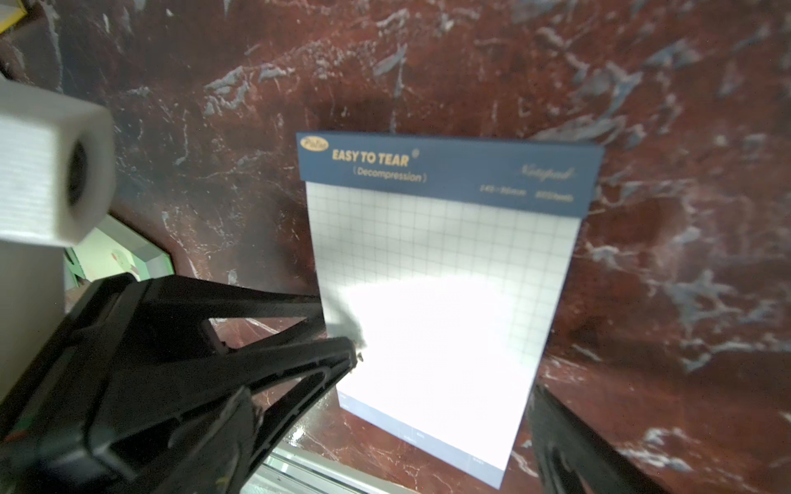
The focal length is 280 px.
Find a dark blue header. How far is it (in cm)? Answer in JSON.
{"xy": [539, 177], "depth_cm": 7.2}
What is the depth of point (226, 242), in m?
0.173
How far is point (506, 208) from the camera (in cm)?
7.9
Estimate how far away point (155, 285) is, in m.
0.122
